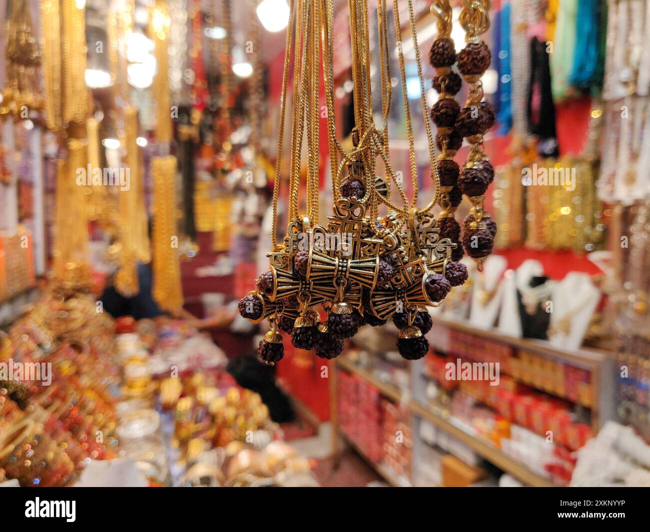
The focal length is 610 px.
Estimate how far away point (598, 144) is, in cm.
155.9
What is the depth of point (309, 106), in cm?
98.7
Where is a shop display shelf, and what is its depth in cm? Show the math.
Location: (449, 427)
Opposite edges: (336, 361), (552, 486)
Size in the image = √((552 − 336)² + (486 − 361)²) = 250 px
Real size ≈ 76.6 cm
Depth = focal length × real size / size in the image = 610 × 76.6 / 250 = 186.9 cm
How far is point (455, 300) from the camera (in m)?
1.931
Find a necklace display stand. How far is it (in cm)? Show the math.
Location: (512, 297)
Opposite edges: (504, 334), (528, 259)
Size in the image = √((528 − 504)² + (334 − 259)²) = 79 px
Real size ≈ 21.9 cm
Depth = focal length × real size / size in the image = 610 × 21.9 / 79 = 169.1 cm
